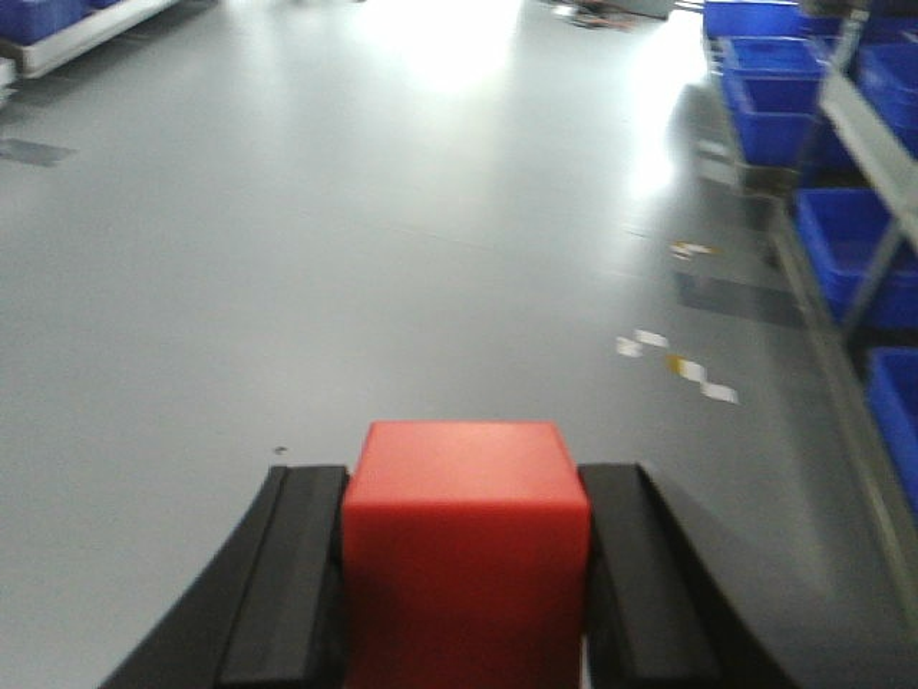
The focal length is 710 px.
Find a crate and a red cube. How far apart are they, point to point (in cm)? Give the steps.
Crate: pixel (842, 223), depth: about 197.8 cm
Red cube: pixel (466, 516), depth: about 10.3 cm
Offset across the image: about 110.4 cm
Depth offset = 197.8 - 10.3 = 187.5 cm
Distance = sqrt(offset across the image^2 + depth offset^2) = sqrt(110.4^2 + 187.5^2) = 217.6 cm
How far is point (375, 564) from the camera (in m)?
0.105
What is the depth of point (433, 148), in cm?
258.3
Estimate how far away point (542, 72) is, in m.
3.381
